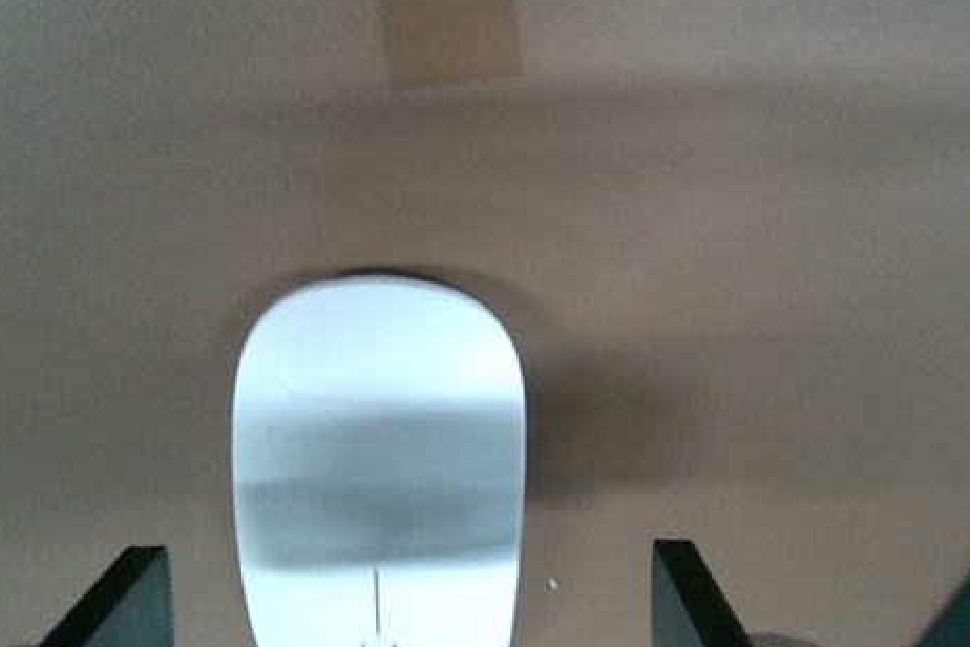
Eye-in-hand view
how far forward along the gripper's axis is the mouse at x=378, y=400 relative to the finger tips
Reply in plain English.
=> Projected onto the approach axis, the distance from the fingertips to the mouse at x=378, y=400 comes to 0.5 centimeters.
